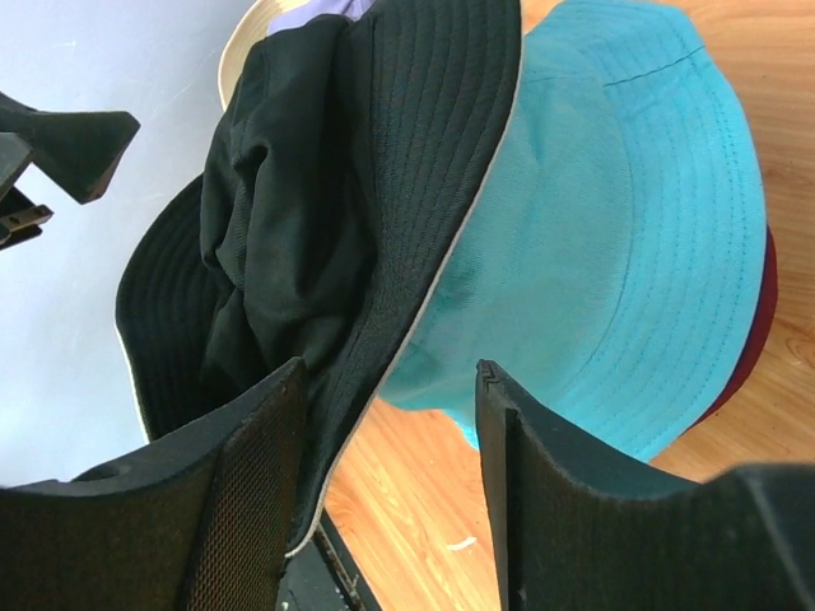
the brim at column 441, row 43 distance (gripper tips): 11 centimeters
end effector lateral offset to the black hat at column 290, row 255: Left by 4 centimeters
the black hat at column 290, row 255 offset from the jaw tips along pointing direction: 5 centimeters
